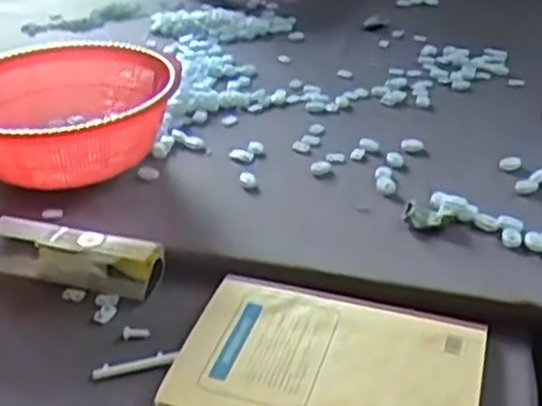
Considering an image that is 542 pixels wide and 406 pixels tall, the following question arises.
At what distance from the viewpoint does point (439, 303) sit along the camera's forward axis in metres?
0.582

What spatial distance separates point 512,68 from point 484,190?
1.084 ft

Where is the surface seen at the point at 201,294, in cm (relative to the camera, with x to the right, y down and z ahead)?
(-5.8, 7.7, 61.2)

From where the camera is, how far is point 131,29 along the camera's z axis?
1189mm

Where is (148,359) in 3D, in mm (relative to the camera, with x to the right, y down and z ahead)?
(-91, 116, 545)

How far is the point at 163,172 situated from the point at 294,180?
0.136 meters

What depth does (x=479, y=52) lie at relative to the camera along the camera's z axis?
3.385ft

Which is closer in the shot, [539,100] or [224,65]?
[539,100]

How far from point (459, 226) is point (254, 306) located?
0.210 meters

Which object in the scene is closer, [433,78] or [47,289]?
[47,289]

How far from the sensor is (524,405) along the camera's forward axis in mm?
506

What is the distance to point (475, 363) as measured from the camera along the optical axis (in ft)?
1.722

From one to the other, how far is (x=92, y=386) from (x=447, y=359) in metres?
0.256

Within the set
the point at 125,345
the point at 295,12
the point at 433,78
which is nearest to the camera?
the point at 125,345

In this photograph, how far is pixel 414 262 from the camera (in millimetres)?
618

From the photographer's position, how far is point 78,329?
0.588m

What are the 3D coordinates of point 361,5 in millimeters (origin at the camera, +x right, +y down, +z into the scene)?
(152, -333, 1232)

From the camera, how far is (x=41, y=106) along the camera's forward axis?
0.820 m

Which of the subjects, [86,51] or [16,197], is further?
[86,51]

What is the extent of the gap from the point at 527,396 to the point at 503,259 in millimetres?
143

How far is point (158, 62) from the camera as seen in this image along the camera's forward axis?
80.0cm

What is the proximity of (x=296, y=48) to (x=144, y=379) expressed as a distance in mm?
681

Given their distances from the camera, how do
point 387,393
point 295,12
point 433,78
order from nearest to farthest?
point 387,393 → point 433,78 → point 295,12
